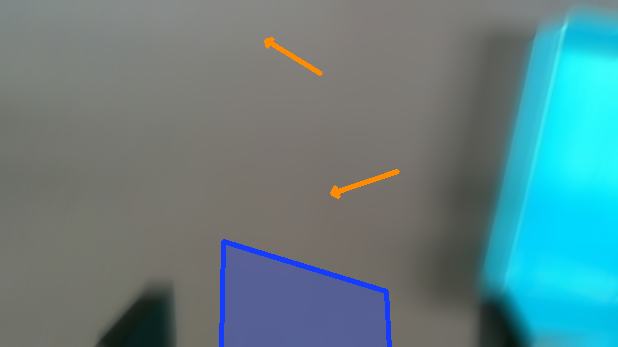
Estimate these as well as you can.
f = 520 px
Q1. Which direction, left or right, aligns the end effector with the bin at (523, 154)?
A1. Easy: right.

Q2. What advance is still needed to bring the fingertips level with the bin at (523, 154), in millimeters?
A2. 374 mm from the fingertips.

